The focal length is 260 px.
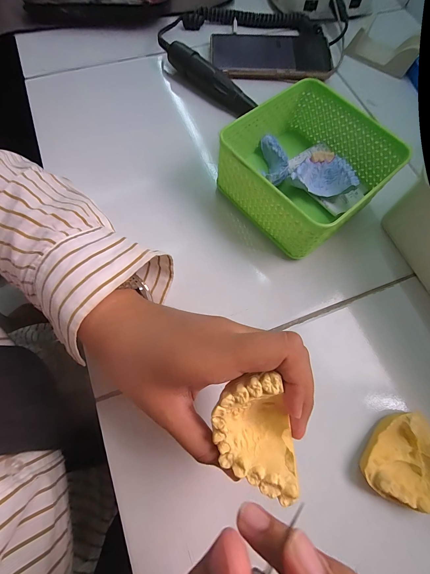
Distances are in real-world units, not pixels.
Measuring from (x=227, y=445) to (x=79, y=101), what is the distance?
0.479m

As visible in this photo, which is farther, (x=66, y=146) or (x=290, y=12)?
(x=66, y=146)

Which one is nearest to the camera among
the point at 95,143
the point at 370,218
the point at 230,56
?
the point at 370,218

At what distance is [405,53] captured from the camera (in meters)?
0.339

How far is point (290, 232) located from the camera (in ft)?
0.752

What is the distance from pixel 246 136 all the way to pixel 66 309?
0.745 feet

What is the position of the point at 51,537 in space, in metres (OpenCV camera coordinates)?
(-0.111, 0.170, 0.176)

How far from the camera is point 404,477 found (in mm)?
193

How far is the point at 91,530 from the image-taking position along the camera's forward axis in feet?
0.950

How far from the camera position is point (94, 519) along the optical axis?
29.7 centimetres

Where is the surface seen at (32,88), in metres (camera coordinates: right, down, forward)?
(-0.248, -0.270, 0.351)

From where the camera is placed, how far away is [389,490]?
183mm

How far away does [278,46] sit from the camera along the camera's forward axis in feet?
1.154

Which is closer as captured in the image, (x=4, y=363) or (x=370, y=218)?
(x=4, y=363)

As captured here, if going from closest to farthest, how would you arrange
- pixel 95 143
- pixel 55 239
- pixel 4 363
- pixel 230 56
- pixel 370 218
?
pixel 55 239 → pixel 4 363 → pixel 370 218 → pixel 230 56 → pixel 95 143

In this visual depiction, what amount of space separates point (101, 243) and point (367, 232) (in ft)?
0.903

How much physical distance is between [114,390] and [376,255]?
303mm

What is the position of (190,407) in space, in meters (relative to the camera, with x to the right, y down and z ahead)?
(-0.014, 0.068, 0.146)

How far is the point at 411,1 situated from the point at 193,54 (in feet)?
1.273

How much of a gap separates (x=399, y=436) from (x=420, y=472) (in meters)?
0.026

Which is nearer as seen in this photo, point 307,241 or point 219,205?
point 307,241

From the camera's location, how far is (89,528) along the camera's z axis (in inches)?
11.34

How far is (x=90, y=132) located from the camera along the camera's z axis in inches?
16.84
